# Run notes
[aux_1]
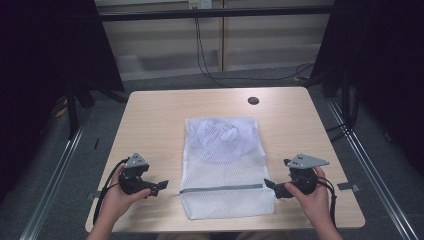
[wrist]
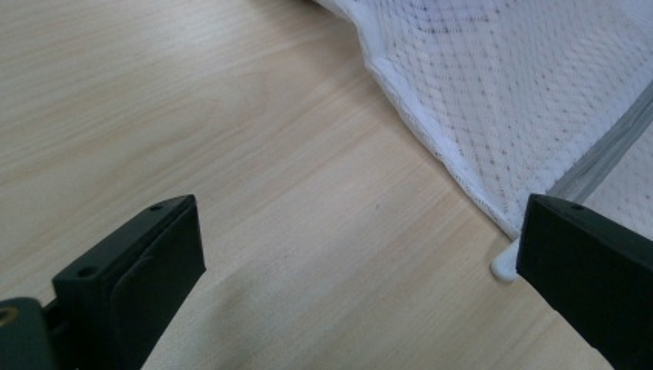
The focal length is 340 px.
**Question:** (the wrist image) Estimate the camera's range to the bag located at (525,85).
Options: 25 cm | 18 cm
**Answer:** 18 cm

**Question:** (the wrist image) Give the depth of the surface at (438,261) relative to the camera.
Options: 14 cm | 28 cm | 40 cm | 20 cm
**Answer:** 14 cm

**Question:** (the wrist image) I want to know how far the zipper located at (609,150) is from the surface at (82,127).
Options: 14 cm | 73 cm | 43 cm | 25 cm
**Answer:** 25 cm

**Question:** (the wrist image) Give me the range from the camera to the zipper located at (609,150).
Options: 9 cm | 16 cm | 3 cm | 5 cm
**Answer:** 16 cm

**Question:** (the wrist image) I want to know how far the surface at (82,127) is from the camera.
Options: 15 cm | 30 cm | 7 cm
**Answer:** 15 cm

